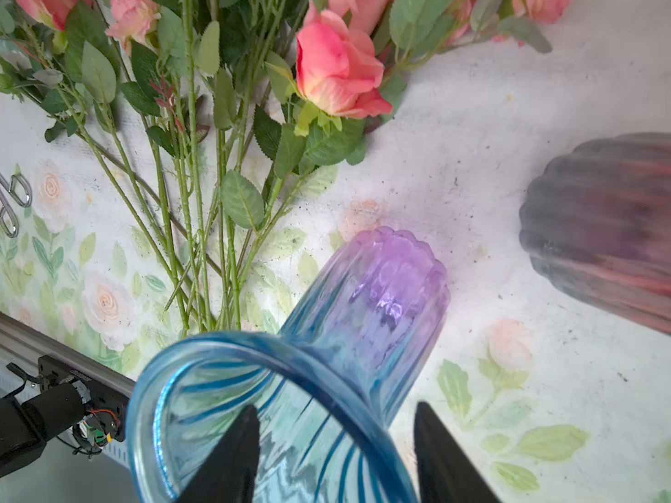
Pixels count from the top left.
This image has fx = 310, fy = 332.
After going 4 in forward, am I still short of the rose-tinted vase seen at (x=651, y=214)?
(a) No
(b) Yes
(a)
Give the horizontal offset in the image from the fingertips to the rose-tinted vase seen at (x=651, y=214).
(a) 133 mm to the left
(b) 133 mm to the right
(b)
